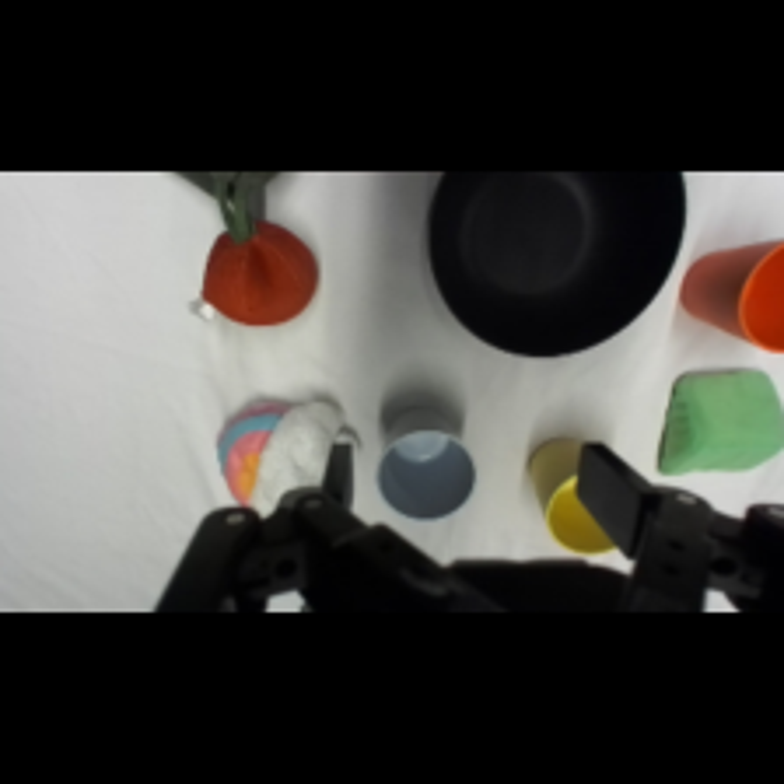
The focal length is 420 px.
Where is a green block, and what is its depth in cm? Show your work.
Pixel: (733, 421)
Edges: (719, 377), (724, 471)
Size in pixels = √((724 - 719)² + (471 - 377)²) = 94 px
Actual size ≈ 8.8 cm
Distance = focal length · actual size / size in pixels = 420 · 8.8 / 94 = 39.3 cm
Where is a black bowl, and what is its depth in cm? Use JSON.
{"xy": [533, 264], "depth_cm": 35.8}
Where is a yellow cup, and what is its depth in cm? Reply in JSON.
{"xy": [554, 470], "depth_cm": 35.4}
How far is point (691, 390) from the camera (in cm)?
37.1
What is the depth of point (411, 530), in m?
0.444
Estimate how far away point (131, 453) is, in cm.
42.3
